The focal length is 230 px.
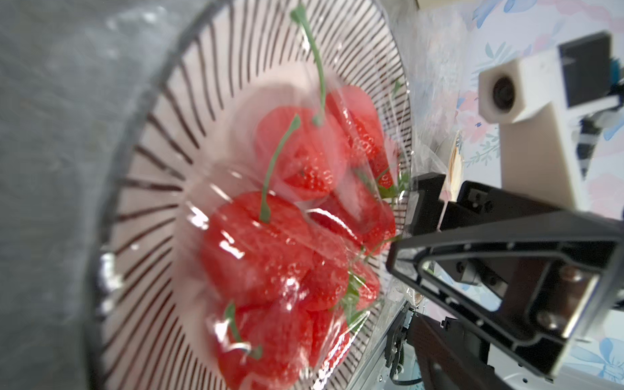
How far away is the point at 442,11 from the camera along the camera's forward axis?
1.130ft

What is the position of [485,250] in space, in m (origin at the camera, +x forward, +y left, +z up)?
(0.103, -0.078, -0.023)

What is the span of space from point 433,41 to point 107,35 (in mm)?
395

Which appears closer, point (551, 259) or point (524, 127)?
point (551, 259)

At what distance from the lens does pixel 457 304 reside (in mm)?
109

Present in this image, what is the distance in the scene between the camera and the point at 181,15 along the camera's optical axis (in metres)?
0.072

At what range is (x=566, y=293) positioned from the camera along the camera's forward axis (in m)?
0.098

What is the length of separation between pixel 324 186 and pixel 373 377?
383 millimetres

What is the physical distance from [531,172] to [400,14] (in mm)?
176

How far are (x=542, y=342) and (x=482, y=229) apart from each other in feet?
0.168

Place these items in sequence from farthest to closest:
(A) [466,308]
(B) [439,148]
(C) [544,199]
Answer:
(B) [439,148], (C) [544,199], (A) [466,308]

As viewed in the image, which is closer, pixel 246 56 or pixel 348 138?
pixel 246 56

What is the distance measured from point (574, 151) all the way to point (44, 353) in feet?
0.738

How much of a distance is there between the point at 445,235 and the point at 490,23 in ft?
2.614

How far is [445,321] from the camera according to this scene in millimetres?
430

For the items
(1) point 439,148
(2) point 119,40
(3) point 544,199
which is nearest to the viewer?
(2) point 119,40

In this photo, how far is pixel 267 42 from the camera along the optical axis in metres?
0.090

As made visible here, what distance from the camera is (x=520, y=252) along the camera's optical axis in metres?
0.098

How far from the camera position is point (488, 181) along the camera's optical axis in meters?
0.637

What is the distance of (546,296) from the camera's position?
103 millimetres

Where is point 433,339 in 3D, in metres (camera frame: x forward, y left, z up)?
(0.082, -0.044, -0.049)

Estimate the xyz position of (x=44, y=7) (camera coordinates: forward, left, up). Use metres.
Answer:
(0.051, 0.062, 0.041)

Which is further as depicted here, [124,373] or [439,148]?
[439,148]
